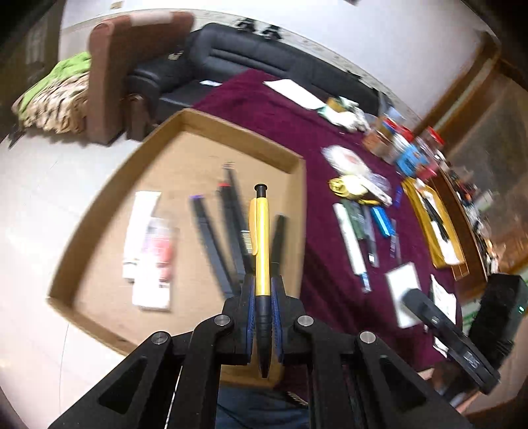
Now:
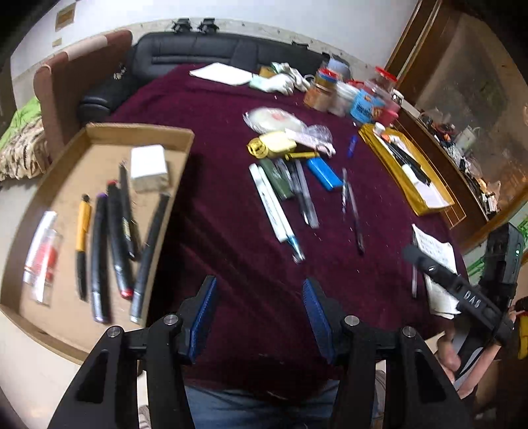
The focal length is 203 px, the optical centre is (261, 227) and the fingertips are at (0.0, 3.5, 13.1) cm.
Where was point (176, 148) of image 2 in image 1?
[279, 166]
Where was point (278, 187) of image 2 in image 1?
[355, 229]
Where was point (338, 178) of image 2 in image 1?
[391, 227]
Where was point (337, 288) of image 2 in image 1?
[384, 319]
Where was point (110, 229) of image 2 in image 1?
[229, 236]
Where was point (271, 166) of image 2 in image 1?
[350, 208]
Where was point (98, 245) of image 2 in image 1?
[218, 250]
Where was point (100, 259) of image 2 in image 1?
[223, 266]
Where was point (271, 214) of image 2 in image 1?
[351, 251]
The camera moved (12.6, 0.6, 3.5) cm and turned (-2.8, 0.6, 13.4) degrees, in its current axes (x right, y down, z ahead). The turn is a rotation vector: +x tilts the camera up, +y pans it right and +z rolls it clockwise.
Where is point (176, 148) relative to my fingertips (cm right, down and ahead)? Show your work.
In image 1: (279, 166)
Lens distortion: too large to triangulate
Depth ≈ 27.0 cm
Right of the camera ≈ -12.7 cm
Down from the camera ≈ -11.8 cm
Offset = (right, down, depth) − fingertips = (-12.7, -11.8, 27.0) − (0.0, 3.5, 13.1) = (-12.7, -15.3, 13.9) cm
Between the fingers? no
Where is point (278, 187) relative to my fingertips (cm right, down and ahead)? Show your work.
In image 1: (355, 229)
Lens distortion: too large to triangulate
Depth ≈ 28.1 cm
Right of the camera = (x − centre x) × depth / focal length = (278 − 261) × 28.1 / 203 = 2.4 cm
Down from the camera = (y − centre y) × depth / focal length = (187 − 227) × 28.1 / 203 = -5.5 cm
Offset = (right, down, depth) − fingertips = (2.4, -5.5, 28.1) − (0.0, 3.5, 13.1) = (2.4, -9.0, 15.0) cm
Between the fingers? no
